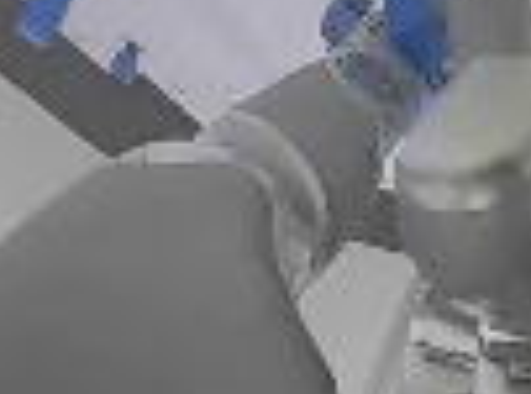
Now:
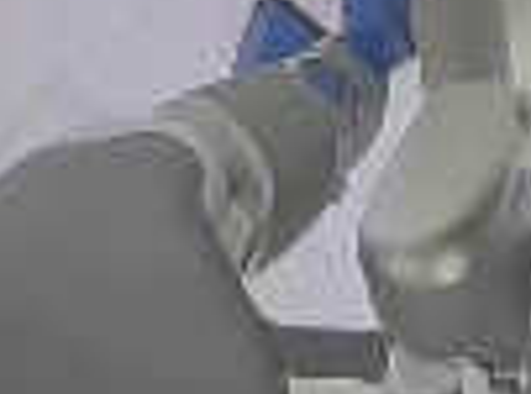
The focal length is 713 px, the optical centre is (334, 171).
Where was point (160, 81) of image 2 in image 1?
out of view
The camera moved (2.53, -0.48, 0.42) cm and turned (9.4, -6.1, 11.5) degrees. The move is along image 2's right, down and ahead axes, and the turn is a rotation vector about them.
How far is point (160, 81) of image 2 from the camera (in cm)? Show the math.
Match in image 1: out of view, so can't triangulate
Depth by eye ≈ 21.4 cm
